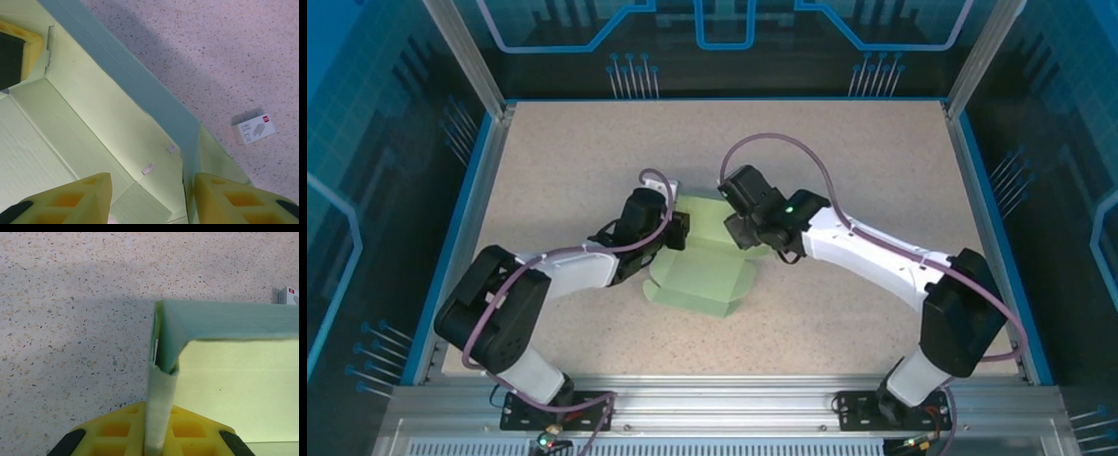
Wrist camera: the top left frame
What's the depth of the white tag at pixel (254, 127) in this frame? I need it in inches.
Approximately 10.1 in.

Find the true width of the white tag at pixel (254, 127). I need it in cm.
3.0 cm, roughly.

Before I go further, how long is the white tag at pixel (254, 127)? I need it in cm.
Probably 5.7 cm.

